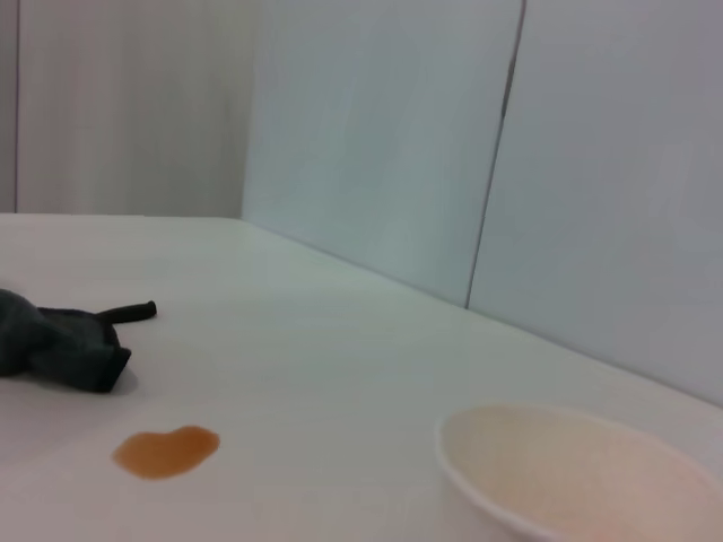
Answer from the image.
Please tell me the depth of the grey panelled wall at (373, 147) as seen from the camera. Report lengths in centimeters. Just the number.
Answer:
69.6
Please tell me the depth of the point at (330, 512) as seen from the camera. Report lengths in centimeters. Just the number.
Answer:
29.2
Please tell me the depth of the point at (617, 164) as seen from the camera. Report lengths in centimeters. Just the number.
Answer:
51.3
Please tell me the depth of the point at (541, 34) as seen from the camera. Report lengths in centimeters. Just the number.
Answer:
55.0
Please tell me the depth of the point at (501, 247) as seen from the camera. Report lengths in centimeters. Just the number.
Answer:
59.5
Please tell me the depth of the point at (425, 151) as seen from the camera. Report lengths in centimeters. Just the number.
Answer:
64.7
